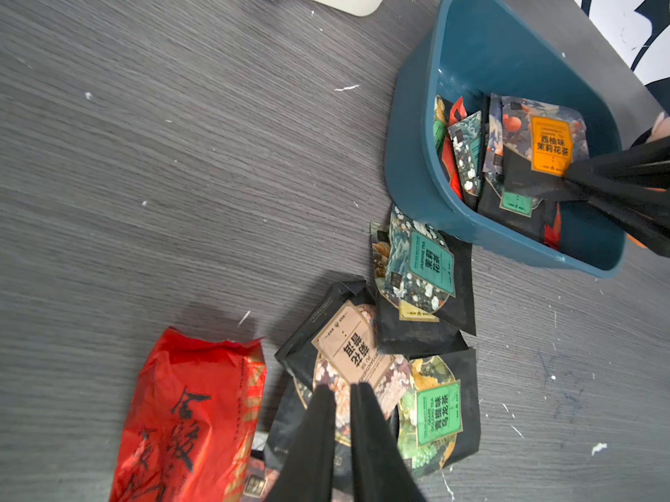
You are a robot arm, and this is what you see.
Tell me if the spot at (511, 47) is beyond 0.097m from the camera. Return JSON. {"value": true}
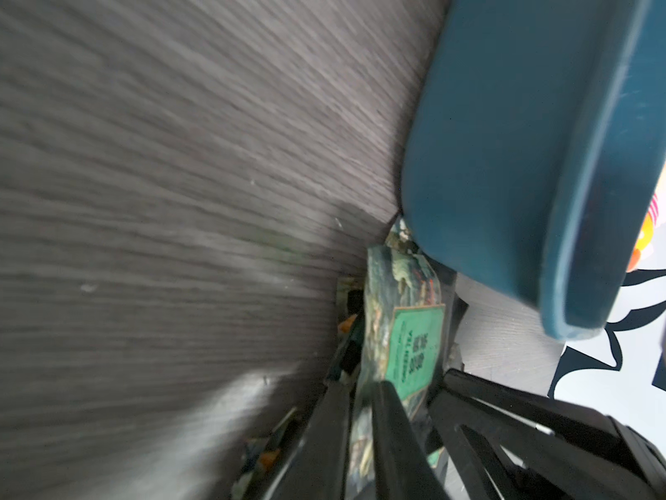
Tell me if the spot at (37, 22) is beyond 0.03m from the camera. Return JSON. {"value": true}
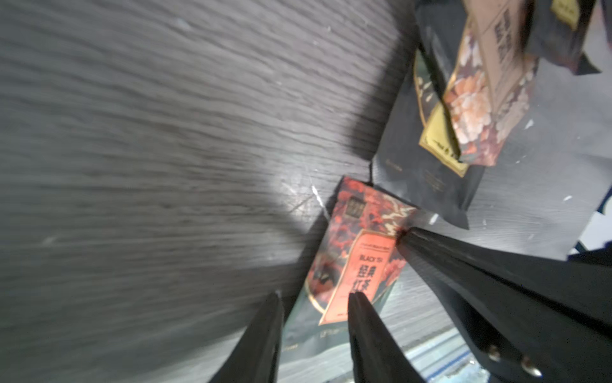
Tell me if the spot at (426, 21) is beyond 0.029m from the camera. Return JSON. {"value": true}
